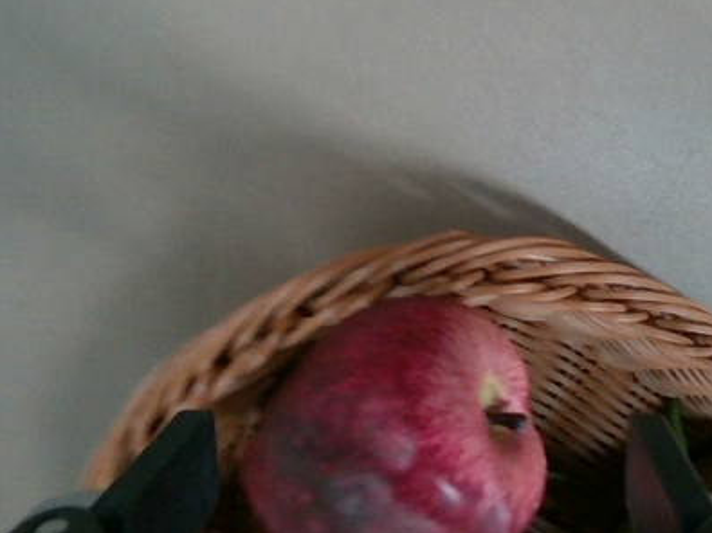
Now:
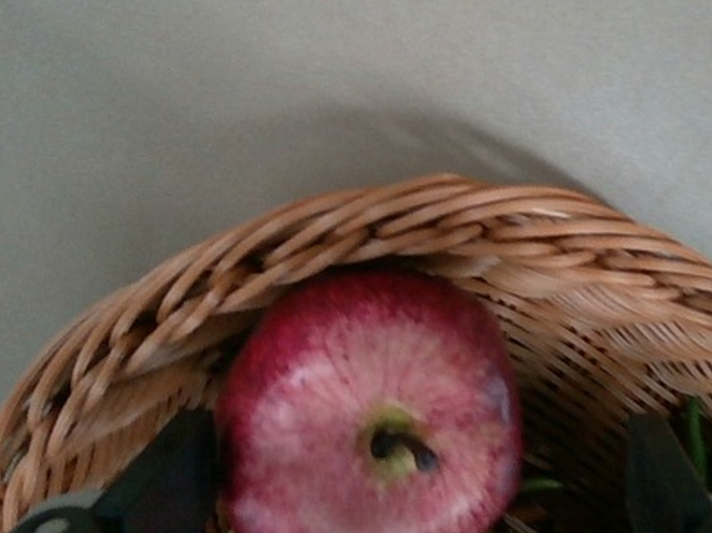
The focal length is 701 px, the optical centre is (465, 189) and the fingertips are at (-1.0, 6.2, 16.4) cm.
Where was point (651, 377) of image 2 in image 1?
[636, 383]
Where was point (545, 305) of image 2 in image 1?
[542, 326]
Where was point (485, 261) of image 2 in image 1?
[488, 297]
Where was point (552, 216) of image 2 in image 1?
[541, 261]
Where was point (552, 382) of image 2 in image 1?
[551, 391]
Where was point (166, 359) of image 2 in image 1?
[238, 387]
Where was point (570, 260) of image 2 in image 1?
[556, 294]
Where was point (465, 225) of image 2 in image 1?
[471, 271]
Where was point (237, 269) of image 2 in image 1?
[293, 315]
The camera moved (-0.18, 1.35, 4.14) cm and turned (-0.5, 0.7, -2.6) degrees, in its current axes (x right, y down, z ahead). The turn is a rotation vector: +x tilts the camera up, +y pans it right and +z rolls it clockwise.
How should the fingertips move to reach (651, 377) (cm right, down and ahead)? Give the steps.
In image 1: (636, 383)
Lens distortion: small
With the camera's turn undone = (636, 383) rotated by (0.5, -0.7, 2.6) degrees = (618, 383)
Disparity in x = 618 - 651 = -33 px
Pixels from centre = 618 - 465 = 153 px
Depth = (focal length · move right - pixels from centre · move ahead) / disparity = (701 · (-0.18) - 153 · 4.14) / (-33) = (-126.18 - 633.42) / (-33) = -759.6 / (-33) = 23.0 cm
Right of the camera = (x - centre x) · depth / focal length = (651 - 465) · 23.0 / 701 = 6.1 cm
Down from the camera = (y - centre y) · depth / focal length = (377 - 189) · 23.0 / 701 = 6.2 cm
Offset = (right, down, depth) - fingertips = (6.1, 6.2, 23.0) - (-1.0, 6.2, 16.4) = (7.1, 0.0, 6.6) cm
Would the fingertips close on that exact spot? no
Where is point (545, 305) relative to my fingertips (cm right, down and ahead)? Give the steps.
In image 1: (542, 326)
Lens distortion: small
With the camera's turn undone = (542, 326) rotated by (0.5, -0.7, 2.6) degrees = (527, 323)
Disparity in x = 527 - 545 = -18 px
Pixels from centre = 527 - 465 = 62 px
Depth = (focal length · move right - pixels from centre · move ahead) / disparity = (701 · (-0.18) - 62 · 4.14) / (-18) = (-126.18 - 256.68) / (-18) = -382.86 / (-18) = 21.3 cm
Right of the camera = (x - centre x) · depth / focal length = (545 - 465) · 21.3 / 701 = 2.4 cm
Down from the camera = (y - centre y) · depth / focal length = (305 - 189) · 21.3 / 701 = 3.5 cm
Offset = (right, down, depth) - fingertips = (2.4, 3.5, 21.3) - (-1.0, 6.2, 16.4) = (3.4, -2.7, 4.9) cm
Would the fingertips close on that exact spot? no
